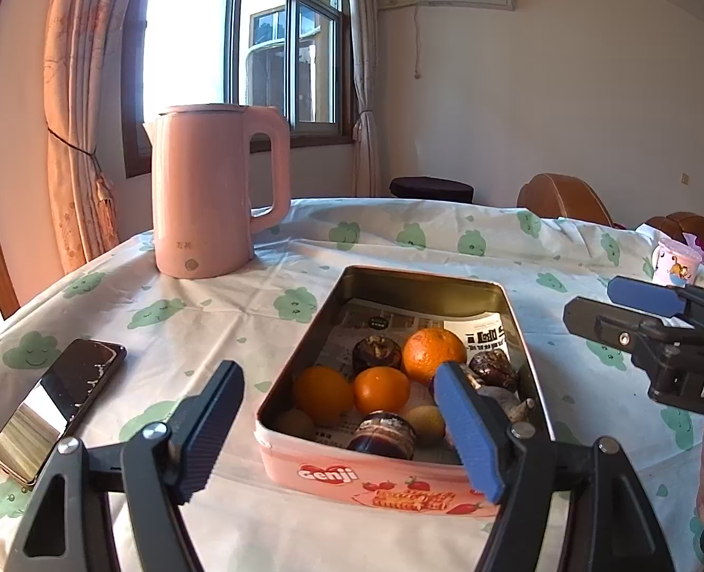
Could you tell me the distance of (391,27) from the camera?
203.3cm

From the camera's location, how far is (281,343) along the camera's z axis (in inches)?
10.45

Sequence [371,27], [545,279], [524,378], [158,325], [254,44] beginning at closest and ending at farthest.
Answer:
[524,378]
[158,325]
[545,279]
[254,44]
[371,27]

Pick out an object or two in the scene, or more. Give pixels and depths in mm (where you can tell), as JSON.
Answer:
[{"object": "pink tin", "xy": [374, 481], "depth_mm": 128}, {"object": "phone", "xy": [59, 407]}, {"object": "pink kettle", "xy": [210, 195], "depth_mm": 346}]

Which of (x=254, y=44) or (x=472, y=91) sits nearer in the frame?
(x=254, y=44)

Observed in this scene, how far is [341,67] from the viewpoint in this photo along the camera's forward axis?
1984mm

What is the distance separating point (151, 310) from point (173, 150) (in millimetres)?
183

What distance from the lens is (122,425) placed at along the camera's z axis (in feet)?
0.54

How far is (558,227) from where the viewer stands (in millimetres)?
464

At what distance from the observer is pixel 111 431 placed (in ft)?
0.52

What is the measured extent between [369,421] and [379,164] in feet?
8.48

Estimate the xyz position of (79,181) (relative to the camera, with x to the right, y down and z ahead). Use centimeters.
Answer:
(-71.5, -27.4, 59.4)

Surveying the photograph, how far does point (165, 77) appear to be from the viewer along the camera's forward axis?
35.97 inches

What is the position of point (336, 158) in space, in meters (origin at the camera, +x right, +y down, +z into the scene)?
(-0.100, -0.890, 2.136)

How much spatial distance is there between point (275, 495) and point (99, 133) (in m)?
1.05

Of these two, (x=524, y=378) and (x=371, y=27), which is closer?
(x=524, y=378)

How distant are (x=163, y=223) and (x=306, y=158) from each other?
1602 millimetres

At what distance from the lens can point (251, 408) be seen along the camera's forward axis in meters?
0.20
